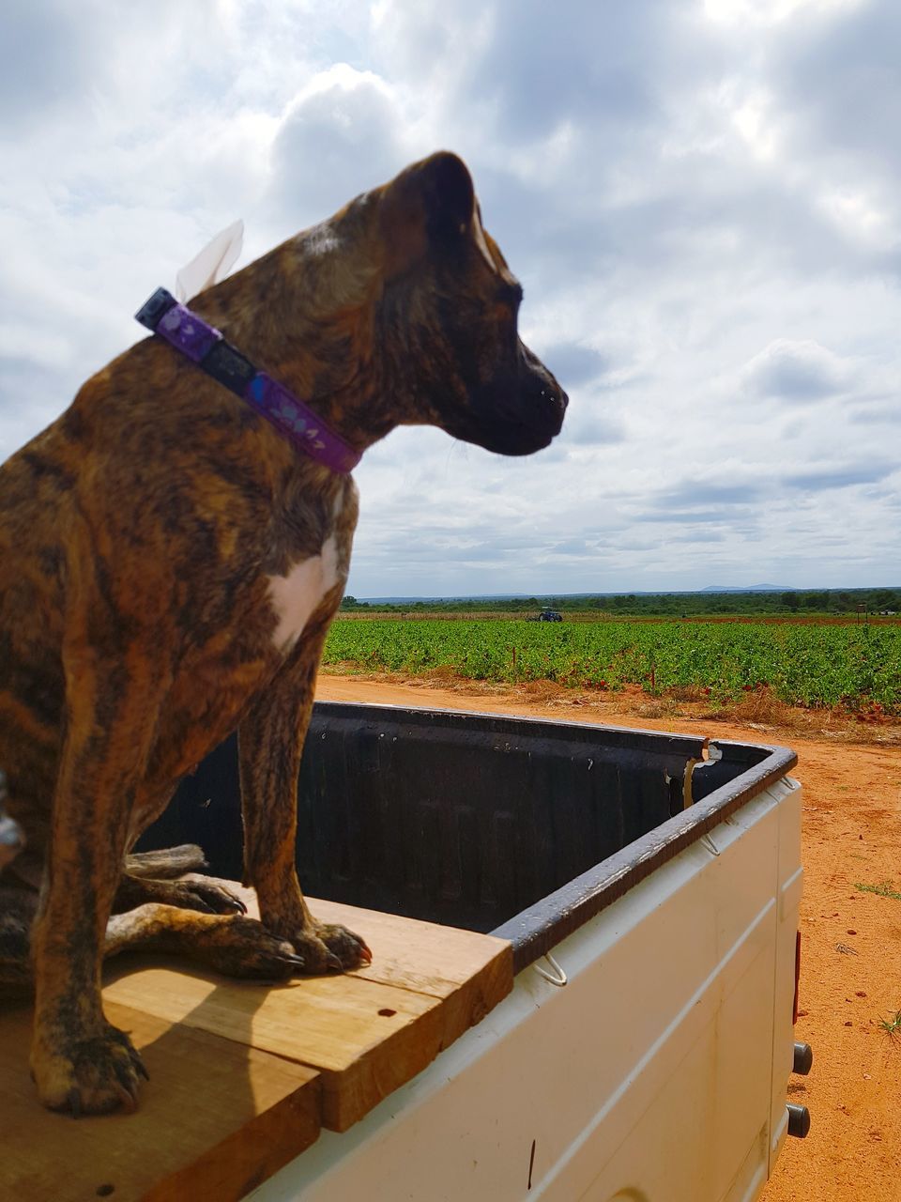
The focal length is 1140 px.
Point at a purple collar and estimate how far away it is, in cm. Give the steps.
Pixel: (245, 380)
Edges: (146, 300), (353, 467)
Apparent size = √((353 − 146)² + (467 − 300)²) = 266 px
Physical size ≈ 17.0 cm
Distance = focal length × physical size / apparent size = 1140 × 17.0 / 266 = 72.9 cm
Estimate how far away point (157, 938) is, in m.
0.802
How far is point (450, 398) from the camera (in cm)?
80.7
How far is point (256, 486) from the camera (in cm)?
72.5
